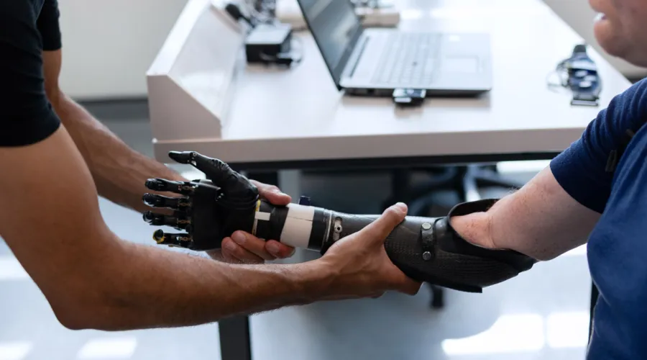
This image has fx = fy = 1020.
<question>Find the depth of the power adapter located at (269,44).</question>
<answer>2.16m</answer>
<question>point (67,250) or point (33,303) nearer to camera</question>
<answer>point (67,250)</answer>
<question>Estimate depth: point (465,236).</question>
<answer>1.73m</answer>
